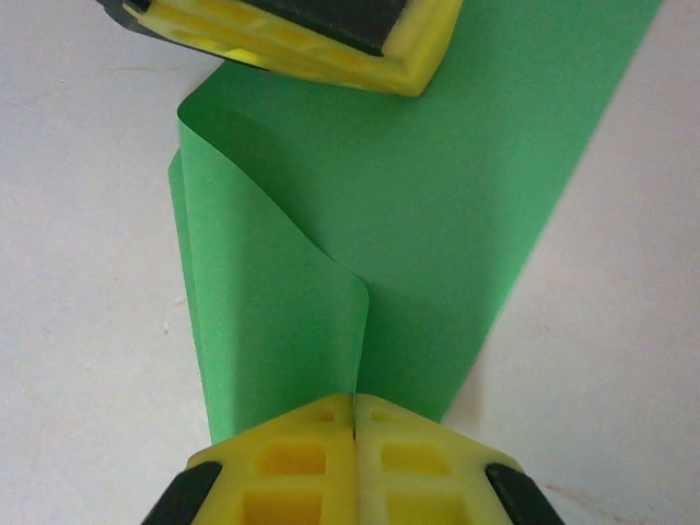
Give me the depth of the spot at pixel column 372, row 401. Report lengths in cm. 8.6 centimeters.
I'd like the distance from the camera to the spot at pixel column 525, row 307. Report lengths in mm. 91 millimeters.
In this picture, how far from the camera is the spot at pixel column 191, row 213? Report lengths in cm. 12.0 centimeters.
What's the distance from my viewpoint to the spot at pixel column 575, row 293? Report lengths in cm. 8.8 centimeters.
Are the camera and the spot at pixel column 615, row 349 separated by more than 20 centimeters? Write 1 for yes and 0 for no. 0
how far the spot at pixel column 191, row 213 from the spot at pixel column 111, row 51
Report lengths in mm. 72 millimeters.
